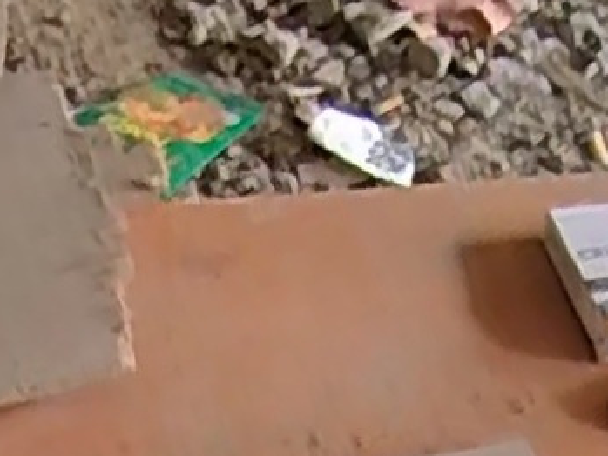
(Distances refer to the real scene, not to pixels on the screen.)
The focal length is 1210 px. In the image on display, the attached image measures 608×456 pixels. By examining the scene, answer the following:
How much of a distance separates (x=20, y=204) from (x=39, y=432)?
13.7cm

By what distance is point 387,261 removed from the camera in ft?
2.10

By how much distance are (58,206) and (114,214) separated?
29mm

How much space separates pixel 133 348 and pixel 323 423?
0.09 meters

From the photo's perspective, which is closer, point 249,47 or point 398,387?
point 398,387

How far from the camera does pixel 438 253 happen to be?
0.65 meters

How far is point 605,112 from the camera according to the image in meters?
0.79

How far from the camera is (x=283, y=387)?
0.57 m

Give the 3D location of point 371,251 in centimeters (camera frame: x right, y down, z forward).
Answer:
(3.6, 1.3, 64.4)

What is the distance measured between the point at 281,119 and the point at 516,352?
245 millimetres

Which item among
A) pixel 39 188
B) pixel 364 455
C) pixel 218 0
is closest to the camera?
pixel 364 455

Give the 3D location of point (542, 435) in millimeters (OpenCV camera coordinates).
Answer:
(112, 98, 558)

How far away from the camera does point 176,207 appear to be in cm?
64.6

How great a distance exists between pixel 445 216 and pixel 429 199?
0.02 meters

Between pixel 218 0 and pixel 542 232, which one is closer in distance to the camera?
pixel 542 232

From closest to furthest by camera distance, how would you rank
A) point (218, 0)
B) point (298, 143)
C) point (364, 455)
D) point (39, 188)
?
point (364, 455) < point (39, 188) < point (298, 143) < point (218, 0)

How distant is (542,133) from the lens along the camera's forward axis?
0.78m

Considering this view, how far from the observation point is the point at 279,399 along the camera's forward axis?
1.865 feet

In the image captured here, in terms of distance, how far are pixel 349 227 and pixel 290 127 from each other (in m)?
0.12

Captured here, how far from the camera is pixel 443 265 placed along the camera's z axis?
2.100ft

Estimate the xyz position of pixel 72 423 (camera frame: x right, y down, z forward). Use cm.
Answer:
(-10.3, 8.8, 54.5)

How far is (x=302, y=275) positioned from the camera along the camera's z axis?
2.050 feet

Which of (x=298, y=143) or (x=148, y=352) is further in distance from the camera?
(x=298, y=143)
